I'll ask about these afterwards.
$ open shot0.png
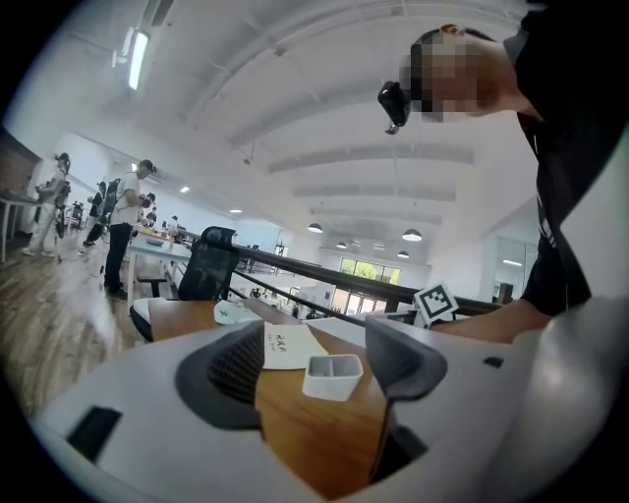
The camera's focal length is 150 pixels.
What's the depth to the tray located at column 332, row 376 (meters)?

0.26 metres

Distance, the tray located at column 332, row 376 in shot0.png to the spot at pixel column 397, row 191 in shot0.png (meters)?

4.64 metres

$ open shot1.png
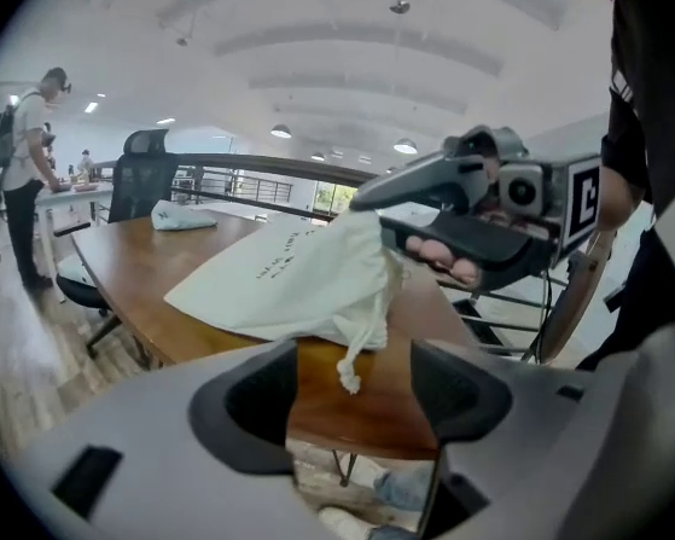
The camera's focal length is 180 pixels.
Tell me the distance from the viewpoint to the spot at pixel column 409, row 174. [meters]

0.11 metres

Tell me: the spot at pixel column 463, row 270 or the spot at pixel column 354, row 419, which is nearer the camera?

the spot at pixel column 463, row 270

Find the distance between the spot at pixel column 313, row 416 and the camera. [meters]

0.13 metres

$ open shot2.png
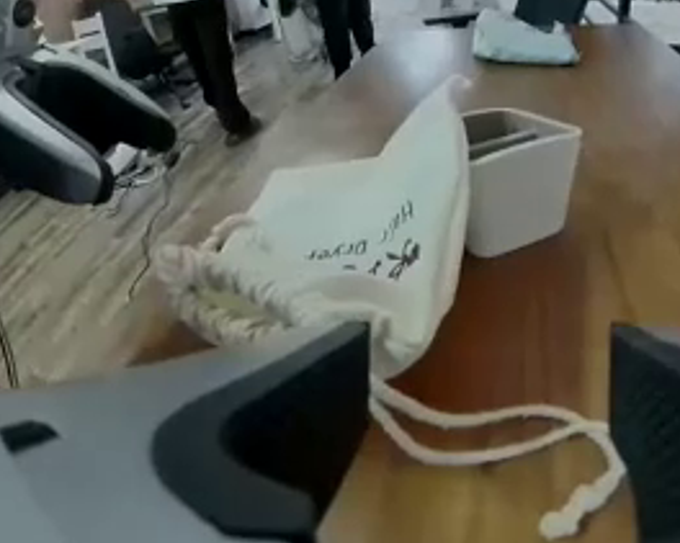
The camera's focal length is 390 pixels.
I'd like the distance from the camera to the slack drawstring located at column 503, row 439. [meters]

0.19 metres

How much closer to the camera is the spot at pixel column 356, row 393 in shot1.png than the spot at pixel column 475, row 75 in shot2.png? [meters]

0.35 metres

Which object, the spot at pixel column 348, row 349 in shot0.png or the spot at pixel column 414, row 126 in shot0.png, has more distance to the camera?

the spot at pixel column 414, row 126 in shot0.png

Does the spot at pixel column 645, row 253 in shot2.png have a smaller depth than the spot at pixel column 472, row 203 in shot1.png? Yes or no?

no

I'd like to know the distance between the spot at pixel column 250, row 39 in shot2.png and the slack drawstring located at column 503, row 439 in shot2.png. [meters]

5.19 metres

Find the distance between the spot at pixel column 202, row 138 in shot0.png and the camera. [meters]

2.58 metres

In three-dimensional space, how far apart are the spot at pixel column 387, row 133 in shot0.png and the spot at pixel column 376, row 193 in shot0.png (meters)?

2.76 metres

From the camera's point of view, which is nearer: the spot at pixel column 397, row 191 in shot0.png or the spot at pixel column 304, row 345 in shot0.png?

the spot at pixel column 304, row 345 in shot0.png

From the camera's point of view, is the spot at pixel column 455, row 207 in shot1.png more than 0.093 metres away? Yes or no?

yes

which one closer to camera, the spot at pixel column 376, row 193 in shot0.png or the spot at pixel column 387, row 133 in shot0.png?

the spot at pixel column 387, row 133 in shot0.png

